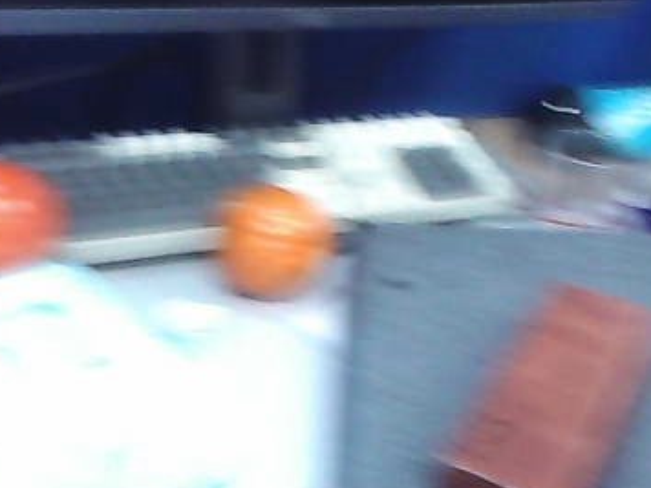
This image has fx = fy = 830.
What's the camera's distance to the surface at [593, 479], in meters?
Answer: About 0.38m.
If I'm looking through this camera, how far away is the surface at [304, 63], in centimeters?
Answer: About 76cm.
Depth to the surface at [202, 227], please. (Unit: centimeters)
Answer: About 61cm.
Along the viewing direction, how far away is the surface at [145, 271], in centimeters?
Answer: About 61cm.
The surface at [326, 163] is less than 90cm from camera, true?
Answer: Yep.
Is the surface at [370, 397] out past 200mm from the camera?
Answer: Yep.
